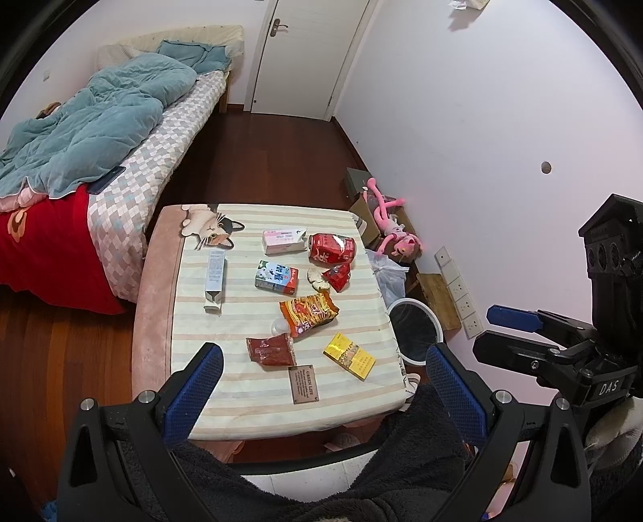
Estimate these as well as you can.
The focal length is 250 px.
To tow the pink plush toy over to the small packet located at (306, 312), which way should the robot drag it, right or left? Left.
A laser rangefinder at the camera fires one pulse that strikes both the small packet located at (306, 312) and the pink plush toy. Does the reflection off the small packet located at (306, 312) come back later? No.
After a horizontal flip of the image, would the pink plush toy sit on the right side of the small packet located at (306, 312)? No.
